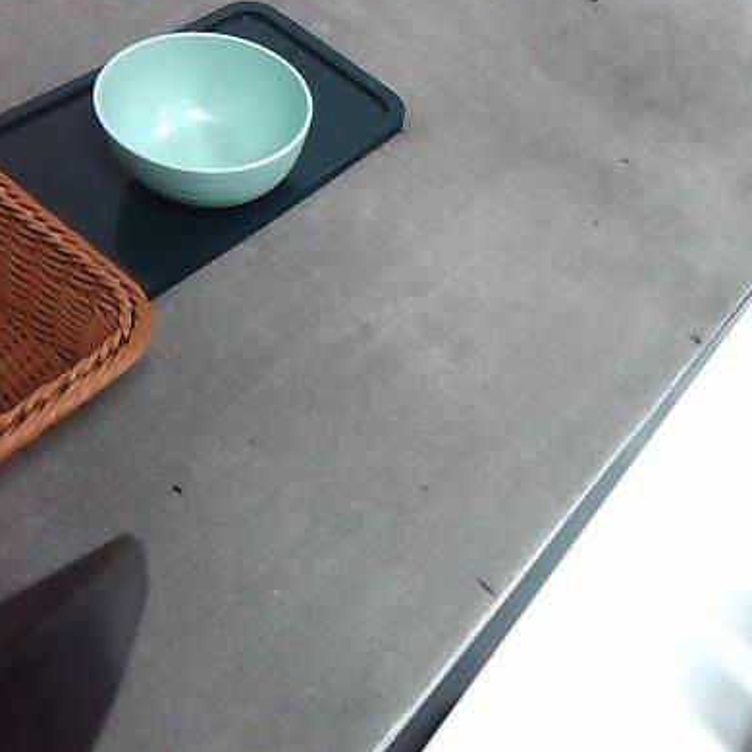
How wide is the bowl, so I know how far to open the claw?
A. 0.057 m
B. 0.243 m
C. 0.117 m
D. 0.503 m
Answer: C.
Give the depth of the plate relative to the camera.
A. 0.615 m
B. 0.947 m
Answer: A.
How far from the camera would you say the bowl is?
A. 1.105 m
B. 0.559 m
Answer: B.
